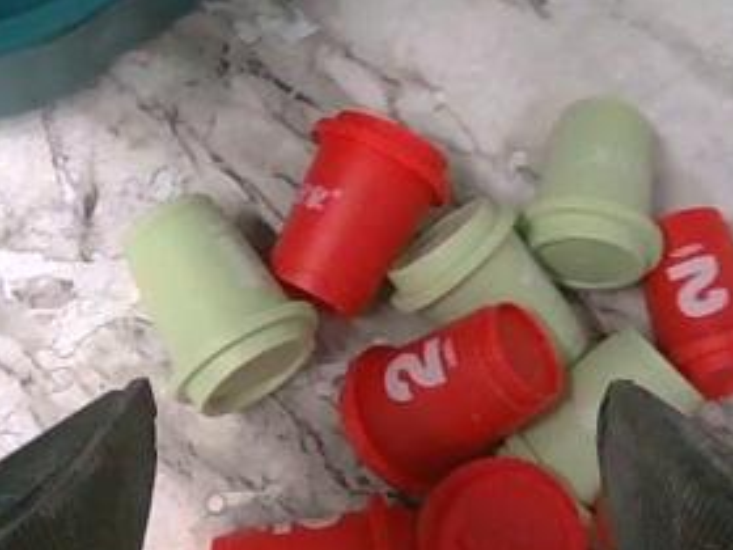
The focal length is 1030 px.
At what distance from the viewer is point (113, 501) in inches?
4.94

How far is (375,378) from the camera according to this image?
0.227 metres

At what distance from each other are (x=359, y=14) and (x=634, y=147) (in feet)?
0.269

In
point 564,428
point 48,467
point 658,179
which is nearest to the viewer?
point 48,467

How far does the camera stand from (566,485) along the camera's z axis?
226 mm

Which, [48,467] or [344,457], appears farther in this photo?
[344,457]

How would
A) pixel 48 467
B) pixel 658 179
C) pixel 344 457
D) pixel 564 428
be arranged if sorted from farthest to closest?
pixel 658 179, pixel 344 457, pixel 564 428, pixel 48 467

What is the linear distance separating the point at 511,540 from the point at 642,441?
93 mm

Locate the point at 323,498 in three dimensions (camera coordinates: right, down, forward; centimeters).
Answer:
(-1.0, 5.4, 24.6)

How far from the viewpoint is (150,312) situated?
23.2 centimetres

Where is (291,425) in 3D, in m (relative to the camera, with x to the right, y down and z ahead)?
(-0.018, 0.036, 0.248)

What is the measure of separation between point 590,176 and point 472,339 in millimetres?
58

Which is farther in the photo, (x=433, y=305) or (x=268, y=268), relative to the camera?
(x=268, y=268)

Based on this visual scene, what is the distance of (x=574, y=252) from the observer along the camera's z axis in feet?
0.814

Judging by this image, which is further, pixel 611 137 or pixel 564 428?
pixel 611 137

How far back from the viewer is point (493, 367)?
21.3 centimetres

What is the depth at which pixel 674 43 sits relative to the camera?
29.7cm

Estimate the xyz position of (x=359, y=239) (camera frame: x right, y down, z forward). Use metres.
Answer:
(-0.001, -0.008, 0.235)

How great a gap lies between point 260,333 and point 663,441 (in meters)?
0.116

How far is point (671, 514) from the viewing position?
0.362 feet

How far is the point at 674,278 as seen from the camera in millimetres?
252

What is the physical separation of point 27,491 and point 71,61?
139 mm

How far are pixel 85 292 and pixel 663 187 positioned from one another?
157mm
